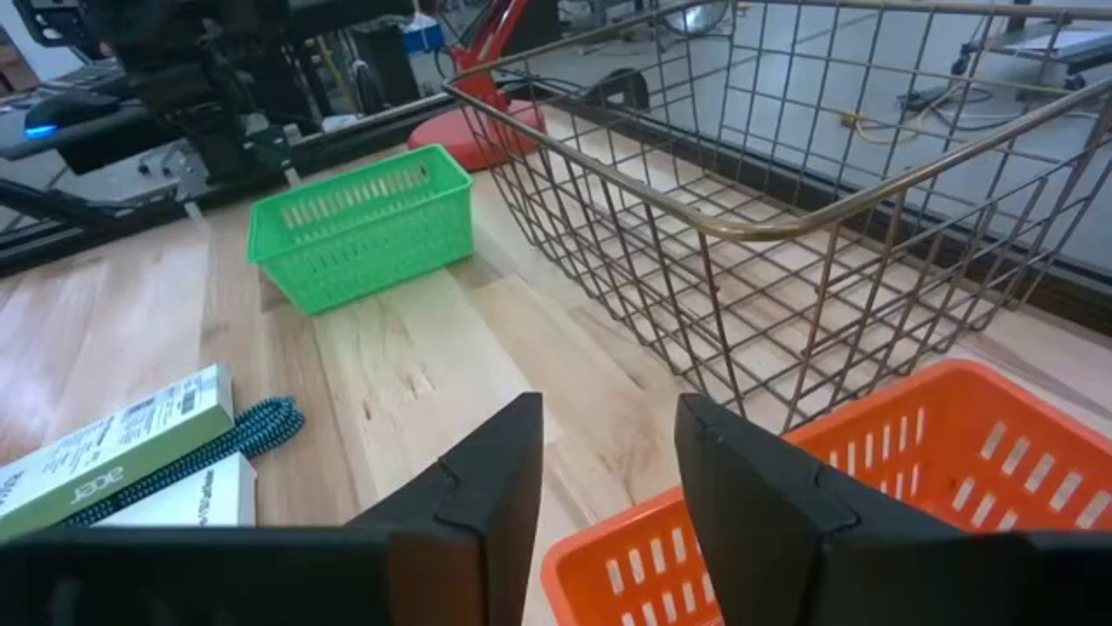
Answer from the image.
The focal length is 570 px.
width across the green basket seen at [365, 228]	5 in
